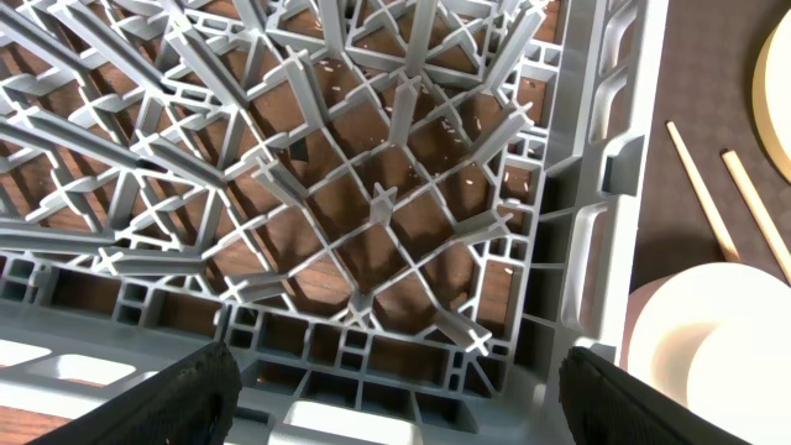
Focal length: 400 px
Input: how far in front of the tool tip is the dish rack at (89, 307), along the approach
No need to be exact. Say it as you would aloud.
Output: Five inches.
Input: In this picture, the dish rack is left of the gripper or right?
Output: Left.
